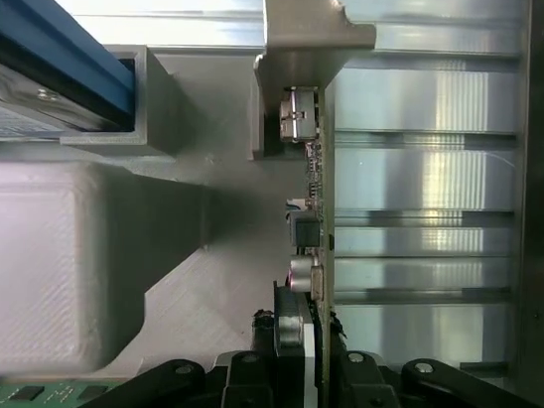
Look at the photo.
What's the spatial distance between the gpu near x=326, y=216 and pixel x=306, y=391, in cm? about 5.1 cm
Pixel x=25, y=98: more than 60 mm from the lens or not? yes
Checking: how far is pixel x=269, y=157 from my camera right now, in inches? about 7.3 in
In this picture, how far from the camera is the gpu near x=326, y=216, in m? about 0.117 m
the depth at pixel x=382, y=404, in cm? about 8.2 cm
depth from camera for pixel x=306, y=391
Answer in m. about 0.111 m
